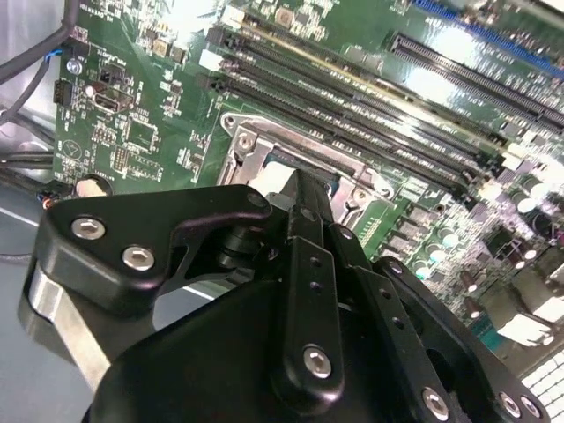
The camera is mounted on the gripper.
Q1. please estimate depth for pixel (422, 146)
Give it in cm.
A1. ~18 cm.

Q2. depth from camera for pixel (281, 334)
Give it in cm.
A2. ~7 cm.

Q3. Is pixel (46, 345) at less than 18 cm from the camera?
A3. Yep.

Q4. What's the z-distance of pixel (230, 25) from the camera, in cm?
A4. ~15 cm.

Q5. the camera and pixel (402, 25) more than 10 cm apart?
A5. Yep.

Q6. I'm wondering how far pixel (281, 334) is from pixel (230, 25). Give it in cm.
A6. ~13 cm.

